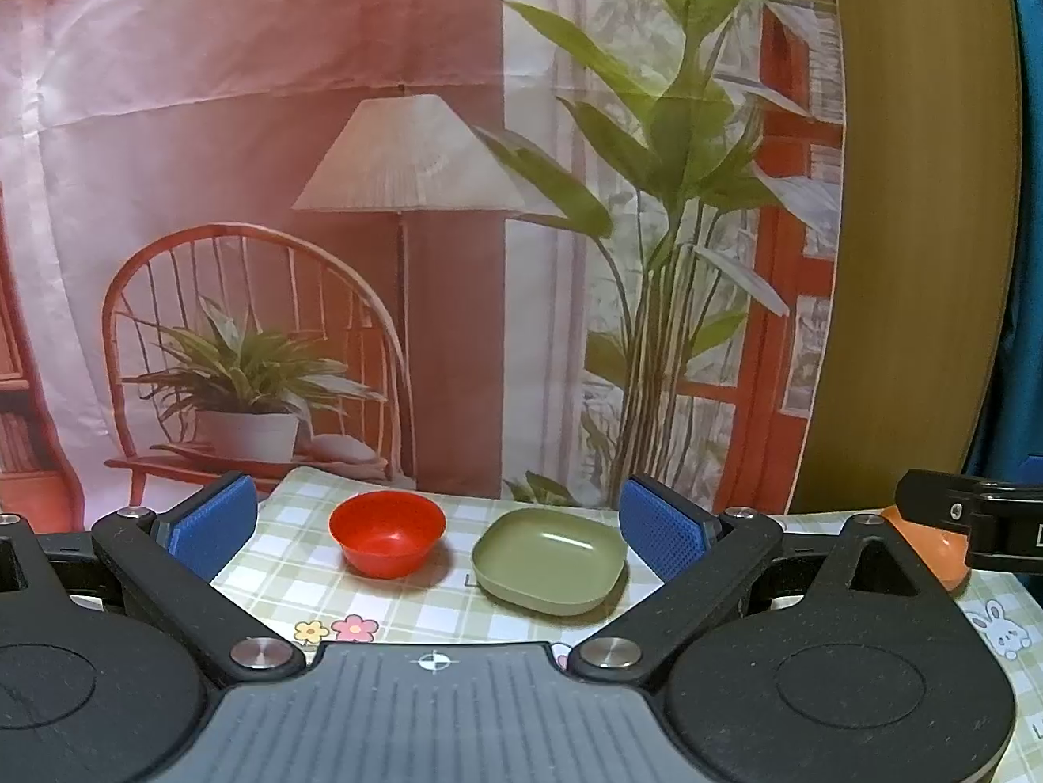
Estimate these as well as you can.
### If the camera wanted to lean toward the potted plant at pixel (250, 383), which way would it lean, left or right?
left

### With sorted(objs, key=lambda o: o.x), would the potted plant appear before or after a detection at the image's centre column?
before

